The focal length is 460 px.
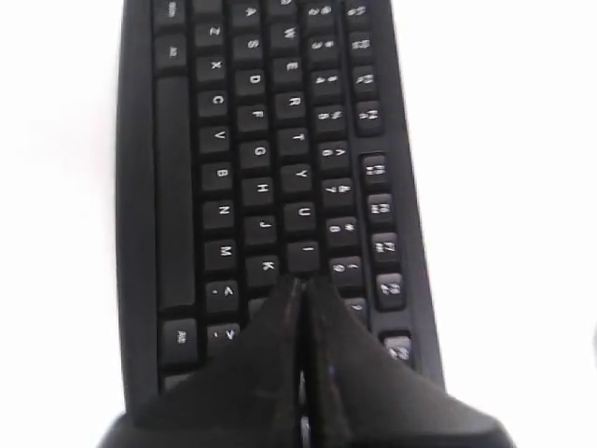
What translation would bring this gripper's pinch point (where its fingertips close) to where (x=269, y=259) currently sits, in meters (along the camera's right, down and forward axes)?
(-0.015, -0.009, 0.090)

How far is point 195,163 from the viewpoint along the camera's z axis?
22.2 centimetres

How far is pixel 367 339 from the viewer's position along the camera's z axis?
85mm

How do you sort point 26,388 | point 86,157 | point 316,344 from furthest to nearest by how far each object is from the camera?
point 86,157
point 26,388
point 316,344

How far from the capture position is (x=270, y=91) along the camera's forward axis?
0.755 feet

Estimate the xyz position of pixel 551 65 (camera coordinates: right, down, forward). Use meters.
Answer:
(0.139, -0.077, 0.255)

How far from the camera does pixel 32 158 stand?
238 millimetres

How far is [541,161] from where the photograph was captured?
0.24 metres

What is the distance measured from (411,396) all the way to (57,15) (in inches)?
10.89

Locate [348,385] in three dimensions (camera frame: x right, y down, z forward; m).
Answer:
(0.007, 0.026, 0.067)

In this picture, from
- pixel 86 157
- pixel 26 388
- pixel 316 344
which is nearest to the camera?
pixel 316 344

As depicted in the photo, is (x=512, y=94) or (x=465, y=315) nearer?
(x=465, y=315)

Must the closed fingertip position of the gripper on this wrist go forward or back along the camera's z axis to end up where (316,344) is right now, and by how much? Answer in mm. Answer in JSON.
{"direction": "back", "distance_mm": 36}

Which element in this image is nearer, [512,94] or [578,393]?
[578,393]

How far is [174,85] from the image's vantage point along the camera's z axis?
0.23m

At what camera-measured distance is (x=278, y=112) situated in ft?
0.74

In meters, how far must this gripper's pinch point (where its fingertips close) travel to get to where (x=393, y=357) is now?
0.04

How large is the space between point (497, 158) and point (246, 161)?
13.2 centimetres

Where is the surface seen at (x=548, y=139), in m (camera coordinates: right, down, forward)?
(0.133, -0.035, 0.247)

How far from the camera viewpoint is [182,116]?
22.6 cm

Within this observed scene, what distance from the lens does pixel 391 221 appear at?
0.21 metres

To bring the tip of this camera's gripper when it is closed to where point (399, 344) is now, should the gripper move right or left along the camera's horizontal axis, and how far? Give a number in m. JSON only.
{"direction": "right", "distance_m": 0.043}

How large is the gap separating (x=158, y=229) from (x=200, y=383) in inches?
6.25

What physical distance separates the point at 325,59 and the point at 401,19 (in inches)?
2.30

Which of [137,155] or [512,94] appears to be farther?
[512,94]

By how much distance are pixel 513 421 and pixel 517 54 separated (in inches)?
7.46

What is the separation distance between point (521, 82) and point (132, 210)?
21.5cm
